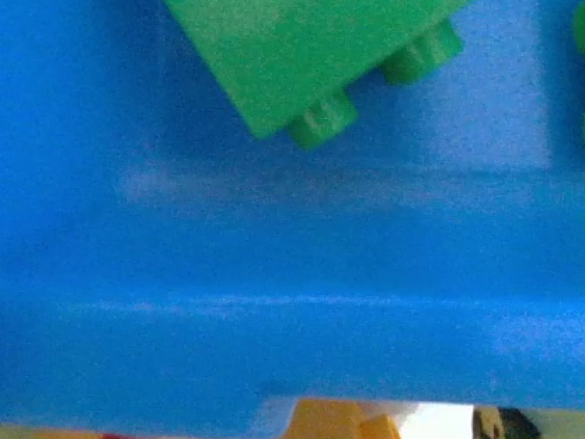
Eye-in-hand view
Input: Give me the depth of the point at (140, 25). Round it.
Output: roughly 8 cm
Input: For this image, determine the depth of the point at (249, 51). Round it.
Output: roughly 7 cm
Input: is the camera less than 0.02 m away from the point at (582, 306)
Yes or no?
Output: no
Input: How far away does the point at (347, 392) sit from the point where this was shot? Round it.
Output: roughly 5 cm
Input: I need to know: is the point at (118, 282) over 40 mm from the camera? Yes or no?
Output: yes
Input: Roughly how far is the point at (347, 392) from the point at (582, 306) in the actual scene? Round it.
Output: roughly 2 cm
